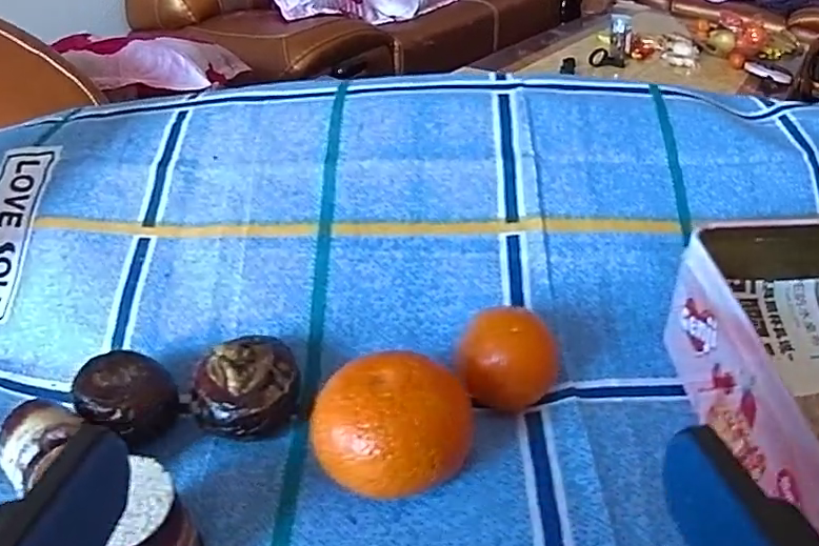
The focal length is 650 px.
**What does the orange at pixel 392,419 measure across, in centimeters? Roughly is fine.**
~5 cm

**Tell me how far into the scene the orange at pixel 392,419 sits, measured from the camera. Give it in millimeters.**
~171 mm

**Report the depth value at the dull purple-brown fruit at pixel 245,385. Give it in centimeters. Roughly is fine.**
~20 cm

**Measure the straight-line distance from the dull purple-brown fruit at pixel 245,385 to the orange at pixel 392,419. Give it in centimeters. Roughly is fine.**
~6 cm

